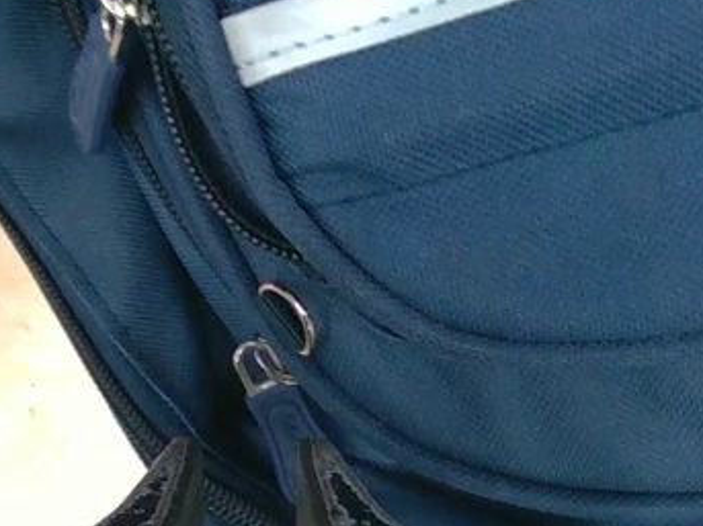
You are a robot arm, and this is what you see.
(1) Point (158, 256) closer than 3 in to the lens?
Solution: No
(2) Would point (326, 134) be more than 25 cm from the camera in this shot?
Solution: No
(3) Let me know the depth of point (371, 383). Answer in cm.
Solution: 14.8 cm
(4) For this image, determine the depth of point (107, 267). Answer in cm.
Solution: 16.7 cm
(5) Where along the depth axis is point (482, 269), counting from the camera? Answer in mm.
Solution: 130 mm
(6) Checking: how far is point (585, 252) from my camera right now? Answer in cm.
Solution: 13.0 cm
